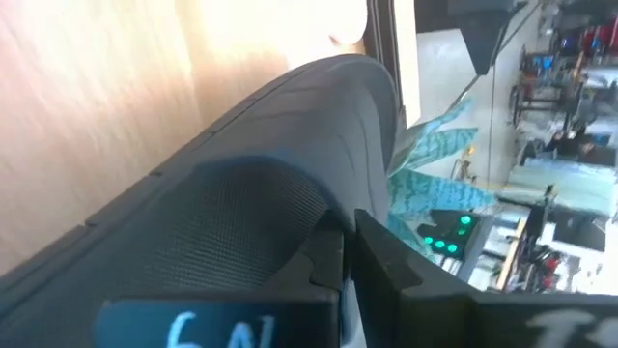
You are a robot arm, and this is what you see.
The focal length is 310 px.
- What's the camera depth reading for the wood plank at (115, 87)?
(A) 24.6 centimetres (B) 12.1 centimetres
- (A) 24.6 centimetres
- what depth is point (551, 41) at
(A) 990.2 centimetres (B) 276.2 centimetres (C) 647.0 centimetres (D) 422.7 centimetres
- (D) 422.7 centimetres
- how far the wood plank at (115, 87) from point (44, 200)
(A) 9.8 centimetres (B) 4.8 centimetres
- (A) 9.8 centimetres
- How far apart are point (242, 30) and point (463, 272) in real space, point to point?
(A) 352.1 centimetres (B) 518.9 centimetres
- (A) 352.1 centimetres
